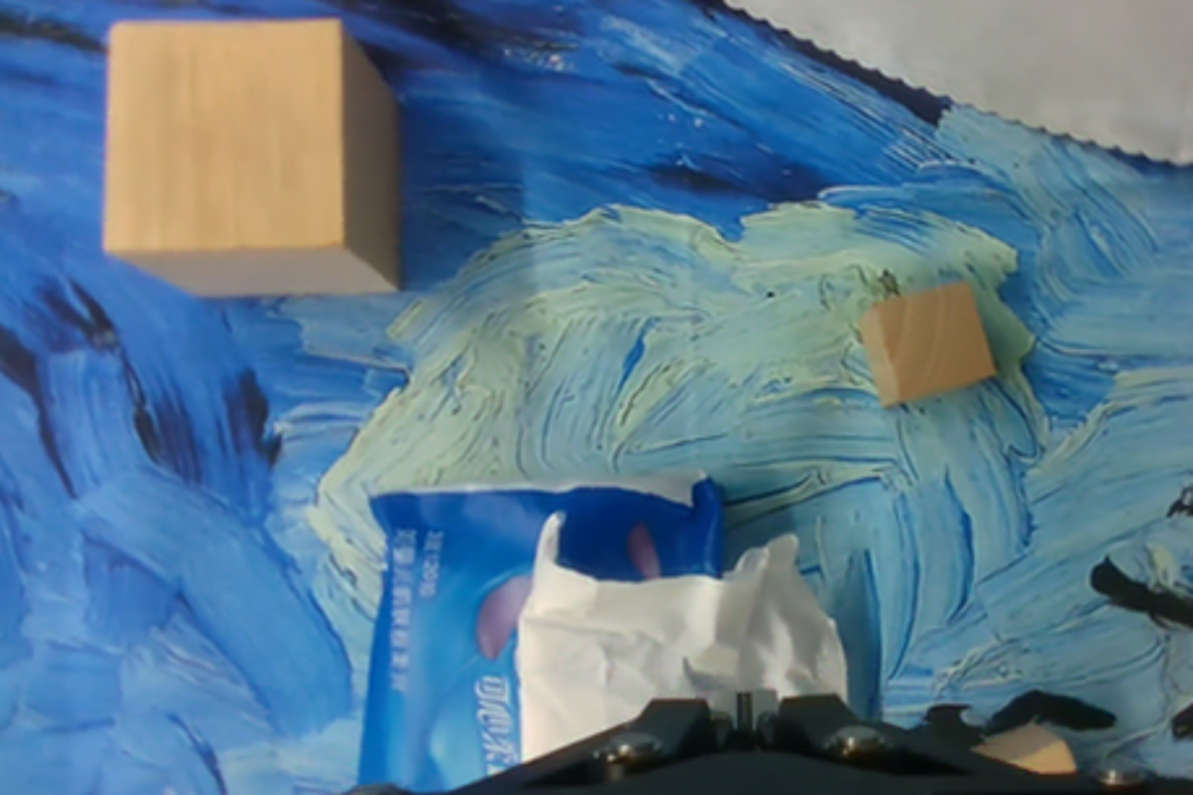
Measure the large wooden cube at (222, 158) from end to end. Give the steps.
Real size ≈ 7.4 cm
Edges: (108, 158), (397, 158)
Size in the image = 397 − 108 = 289 px
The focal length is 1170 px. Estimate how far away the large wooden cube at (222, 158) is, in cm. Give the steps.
Distance from the camera = focal length × real size / size in the image = 1170 × 7.4 / 289 = 30.0 cm
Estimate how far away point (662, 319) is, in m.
0.36
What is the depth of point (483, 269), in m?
0.35
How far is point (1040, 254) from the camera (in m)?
0.37
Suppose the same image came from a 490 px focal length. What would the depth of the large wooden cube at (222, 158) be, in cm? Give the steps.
Distance from the camera = focal length × real size / size in the image = 490 × 7.4 / 289 = 12.5 cm
